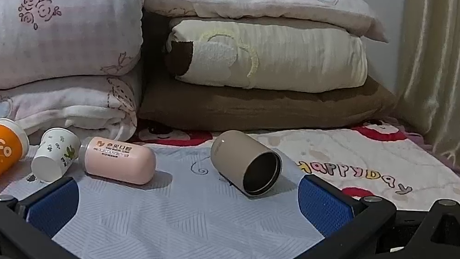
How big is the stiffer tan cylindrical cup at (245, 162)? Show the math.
Physical size ~ 12.0 cm
Edges: (214, 140), (275, 183)
Size in the image = sqrt((275 - 214)**2 + (183 - 140)**2) = 75 px
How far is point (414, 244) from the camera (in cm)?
6.1
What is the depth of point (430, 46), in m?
1.033
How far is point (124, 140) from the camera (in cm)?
65.3
